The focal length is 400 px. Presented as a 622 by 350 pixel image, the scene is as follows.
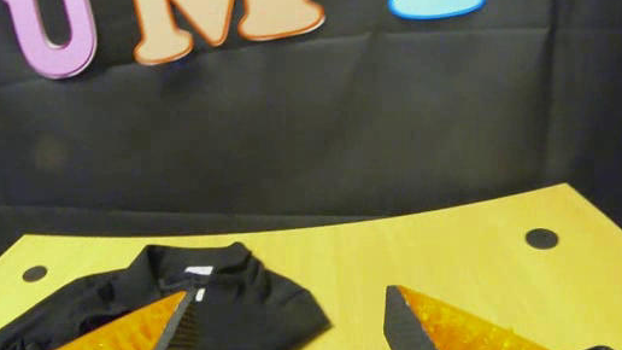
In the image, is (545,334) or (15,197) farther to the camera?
(15,197)

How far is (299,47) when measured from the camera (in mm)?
637

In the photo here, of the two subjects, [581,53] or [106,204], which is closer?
[581,53]

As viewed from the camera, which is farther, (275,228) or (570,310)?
(275,228)

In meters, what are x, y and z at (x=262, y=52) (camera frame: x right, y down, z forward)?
(-0.080, -0.238, 0.646)

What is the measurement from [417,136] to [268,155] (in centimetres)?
27.1

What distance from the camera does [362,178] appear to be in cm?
71.9

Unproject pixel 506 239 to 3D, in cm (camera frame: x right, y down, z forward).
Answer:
(28.6, 10.7, 52.3)

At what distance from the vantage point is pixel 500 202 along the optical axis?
62.2 cm

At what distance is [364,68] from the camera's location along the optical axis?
0.639 metres

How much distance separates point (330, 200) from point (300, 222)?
0.081 meters

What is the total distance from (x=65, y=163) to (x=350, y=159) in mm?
630

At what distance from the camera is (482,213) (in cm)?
60.0

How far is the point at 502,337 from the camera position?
102mm

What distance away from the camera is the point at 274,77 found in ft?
2.174

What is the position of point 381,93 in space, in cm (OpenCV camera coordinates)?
(12.1, -15.6, 65.3)

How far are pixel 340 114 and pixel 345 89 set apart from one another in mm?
48

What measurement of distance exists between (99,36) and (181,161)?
328 mm

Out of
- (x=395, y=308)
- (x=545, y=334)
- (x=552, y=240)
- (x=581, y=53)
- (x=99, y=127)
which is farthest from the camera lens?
(x=99, y=127)

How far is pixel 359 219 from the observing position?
0.753 metres

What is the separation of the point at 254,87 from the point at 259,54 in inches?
2.59

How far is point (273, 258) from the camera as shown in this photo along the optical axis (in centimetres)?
57.2

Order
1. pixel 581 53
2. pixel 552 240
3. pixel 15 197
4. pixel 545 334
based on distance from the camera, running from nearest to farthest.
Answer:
pixel 545 334 < pixel 552 240 < pixel 581 53 < pixel 15 197
